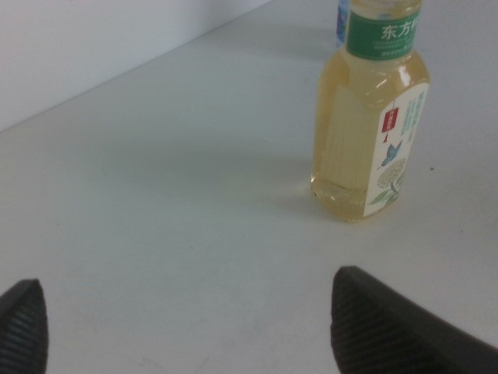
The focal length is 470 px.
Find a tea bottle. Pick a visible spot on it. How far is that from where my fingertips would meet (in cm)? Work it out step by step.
Where the fingertips would meet: at (198, 302), depth ≈ 11.9 cm
Tea bottle: at (369, 118), depth ≈ 30.0 cm
Forward = object depth - fingertip depth = 30.0 - 11.9 = 18.1 cm
Right of the fingertips ≈ 11.5 cm
Down from the fingertips ≈ -7.3 cm
Straight-line distance = √(forward² + right² + down²) = √(18.1² + 11.5² + (-7.3)²) = 22.7 cm
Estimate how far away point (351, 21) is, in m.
0.276
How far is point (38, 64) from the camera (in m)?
0.540
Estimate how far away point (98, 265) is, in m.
0.403
